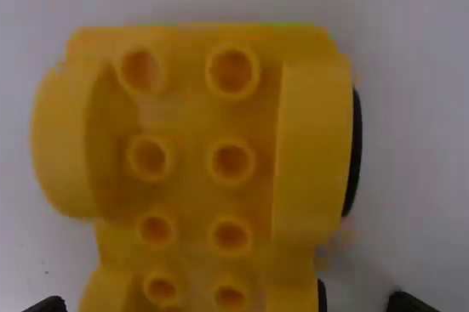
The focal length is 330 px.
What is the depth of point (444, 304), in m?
0.095
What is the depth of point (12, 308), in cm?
12.4
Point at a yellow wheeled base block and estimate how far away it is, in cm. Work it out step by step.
Position in the image: (195, 138)
Edges: (57, 209), (341, 209)
Size in the image = 341 - 57 = 284 px
Actual size: about 5.5 cm
Depth = focal length * actual size / size in the image = 330 * 5.5 / 284 = 6.4 cm
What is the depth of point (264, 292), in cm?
7.5
